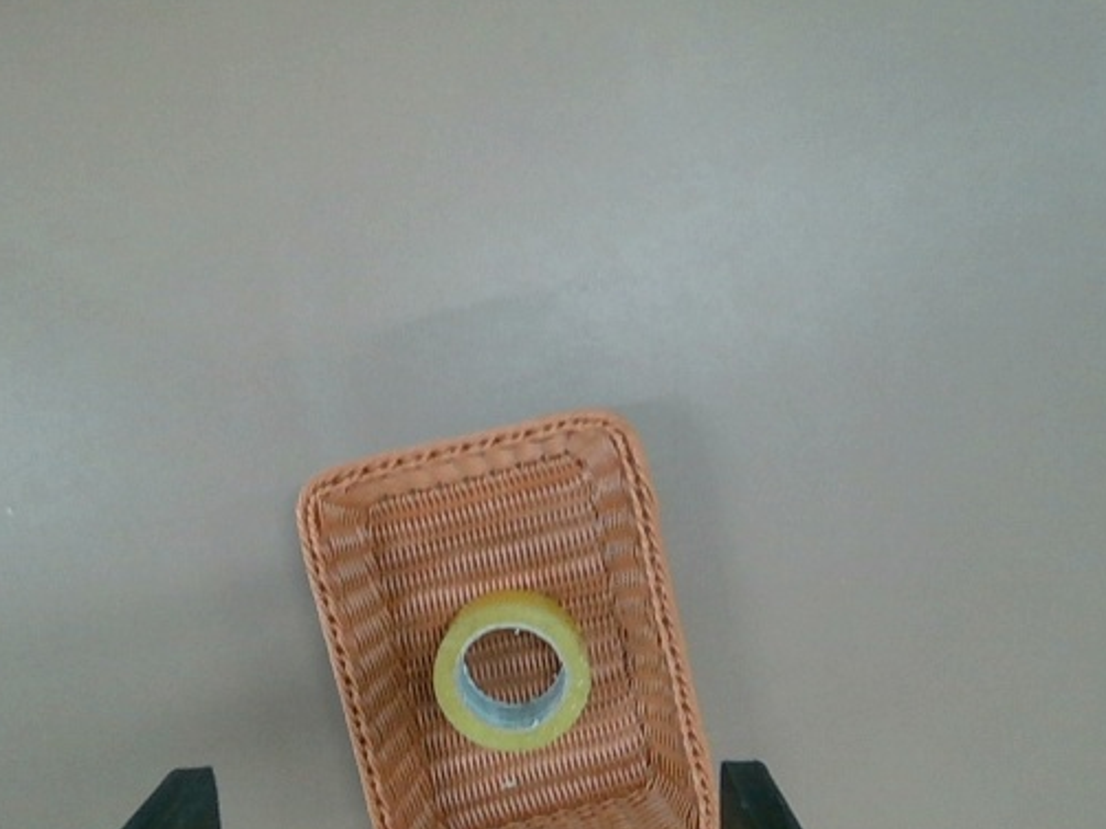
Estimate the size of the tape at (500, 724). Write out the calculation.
Actual size ≈ 11.8 cm
Opposite edges: (512, 590), (512, 750)
Size in the image = 750 - 590 = 160 px
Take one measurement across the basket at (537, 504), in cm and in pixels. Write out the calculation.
Actual size ≈ 24.3 cm
Opposite edges: (344, 704), (677, 630)
Size in the image = sqrt((677 - 344)^2 + (704 - 630)^2) = 341 px
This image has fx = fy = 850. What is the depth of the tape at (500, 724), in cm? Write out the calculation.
Distance from the camera = focal length * actual size / size in the image = 850 * 11.8 / 160 = 62.7 cm
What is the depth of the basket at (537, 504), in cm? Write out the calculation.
Distance from the camera = focal length * actual size / size in the image = 850 * 24.3 / 341 = 60.6 cm
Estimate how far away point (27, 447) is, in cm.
64.6
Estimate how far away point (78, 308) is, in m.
0.636
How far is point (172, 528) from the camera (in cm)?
65.2
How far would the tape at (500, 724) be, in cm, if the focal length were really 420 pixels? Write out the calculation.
Distance from the camera = focal length * actual size / size in the image = 420 * 11.8 / 160 = 31.0 cm
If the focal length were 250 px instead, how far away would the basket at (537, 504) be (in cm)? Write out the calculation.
Distance from the camera = focal length * actual size / size in the image = 250 * 24.3 / 341 = 17.8 cm
